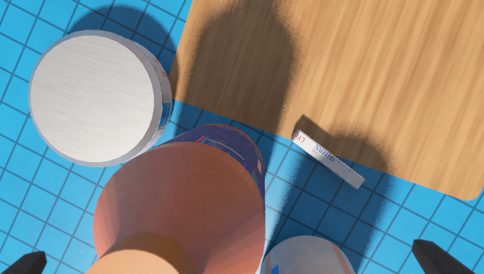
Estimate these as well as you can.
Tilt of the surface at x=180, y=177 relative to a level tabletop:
59 degrees
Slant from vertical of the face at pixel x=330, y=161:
90 degrees
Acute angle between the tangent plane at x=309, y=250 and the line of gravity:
0 degrees
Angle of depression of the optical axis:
83 degrees
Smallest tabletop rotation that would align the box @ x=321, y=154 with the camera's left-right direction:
37 degrees
